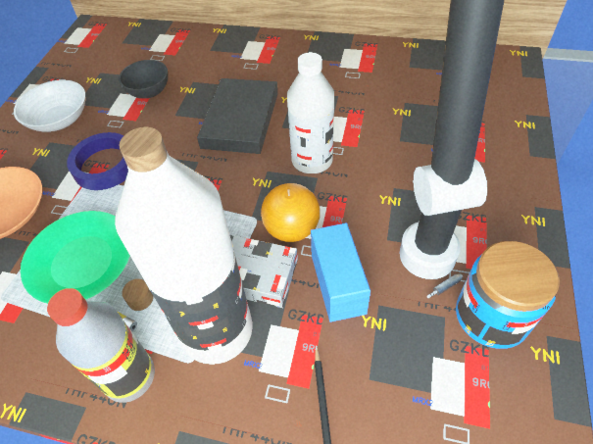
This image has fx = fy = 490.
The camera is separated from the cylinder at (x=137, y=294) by 596mm.
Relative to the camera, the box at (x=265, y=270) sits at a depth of 602mm.
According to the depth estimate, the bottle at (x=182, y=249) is 379mm from the camera.
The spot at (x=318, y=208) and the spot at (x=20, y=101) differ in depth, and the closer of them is the spot at (x=318, y=208).
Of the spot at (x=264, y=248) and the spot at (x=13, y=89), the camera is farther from the spot at (x=13, y=89).
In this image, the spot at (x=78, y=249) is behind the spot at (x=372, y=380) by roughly 113mm.
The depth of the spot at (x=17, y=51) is 2265mm.
